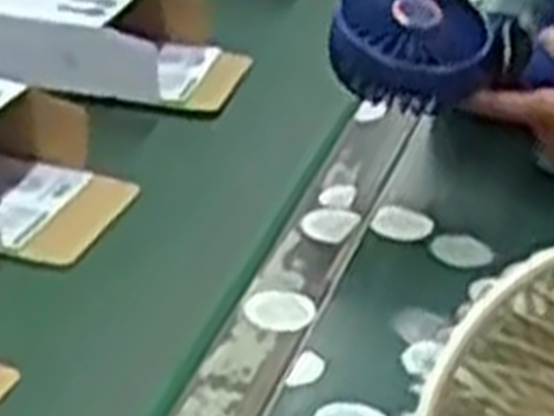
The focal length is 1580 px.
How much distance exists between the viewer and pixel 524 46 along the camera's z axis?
80.5 centimetres

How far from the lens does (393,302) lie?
0.756m

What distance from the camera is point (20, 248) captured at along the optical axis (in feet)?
2.577

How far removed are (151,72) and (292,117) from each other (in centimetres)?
8.8

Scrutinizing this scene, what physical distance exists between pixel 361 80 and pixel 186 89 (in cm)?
15.1

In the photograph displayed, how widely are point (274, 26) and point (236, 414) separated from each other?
1.175 ft

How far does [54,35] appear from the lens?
0.876 m

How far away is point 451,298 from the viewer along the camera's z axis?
76.2cm

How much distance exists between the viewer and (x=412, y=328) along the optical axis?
73.6 centimetres

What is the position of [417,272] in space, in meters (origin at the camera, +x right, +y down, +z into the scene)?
(0.069, 0.032, 0.778)

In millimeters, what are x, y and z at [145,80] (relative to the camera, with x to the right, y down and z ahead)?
(-73, -71, 884)

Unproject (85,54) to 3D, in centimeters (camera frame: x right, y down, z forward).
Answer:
(-10.6, -8.4, 87.9)

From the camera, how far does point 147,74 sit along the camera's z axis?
880 mm

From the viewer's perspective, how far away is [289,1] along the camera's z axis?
1.010m

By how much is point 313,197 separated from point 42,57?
0.600 ft

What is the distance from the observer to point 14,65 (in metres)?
0.895
